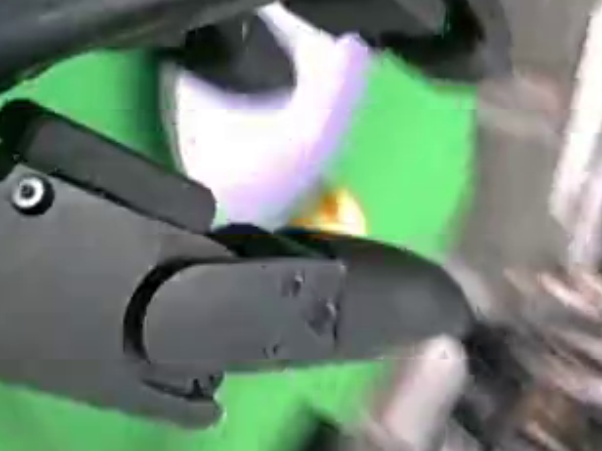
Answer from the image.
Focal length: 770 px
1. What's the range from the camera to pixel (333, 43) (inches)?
Roughly 18.5 inches.
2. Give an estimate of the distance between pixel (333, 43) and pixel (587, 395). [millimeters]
I get 3279 millimeters.
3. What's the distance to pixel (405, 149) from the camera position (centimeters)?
It's roughly 69.0 centimeters from the lens.
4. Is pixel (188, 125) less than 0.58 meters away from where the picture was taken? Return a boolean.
true
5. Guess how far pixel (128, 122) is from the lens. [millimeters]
Around 339 millimeters.
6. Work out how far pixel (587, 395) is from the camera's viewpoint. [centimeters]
About 337.5 centimeters.
